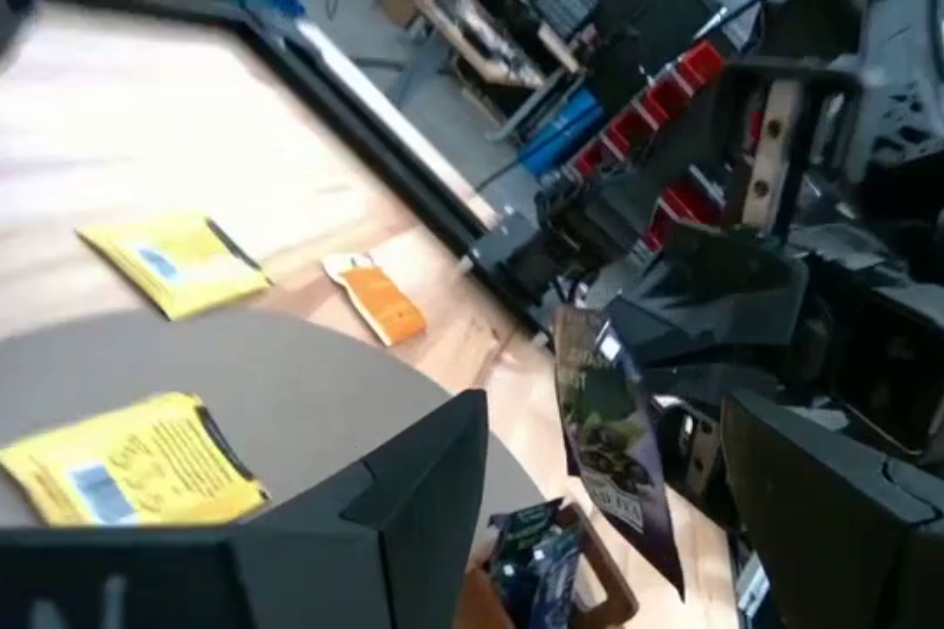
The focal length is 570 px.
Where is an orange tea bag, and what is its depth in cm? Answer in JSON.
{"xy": [390, 313], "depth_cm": 42.7}
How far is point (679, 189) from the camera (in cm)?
51.9
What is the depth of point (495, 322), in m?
0.550
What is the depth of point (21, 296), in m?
0.244
